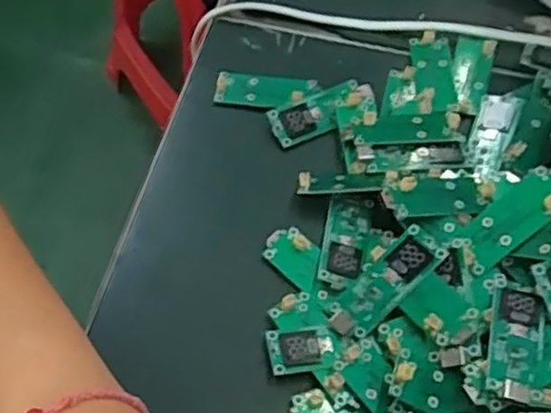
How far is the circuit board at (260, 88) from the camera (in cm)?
34.6
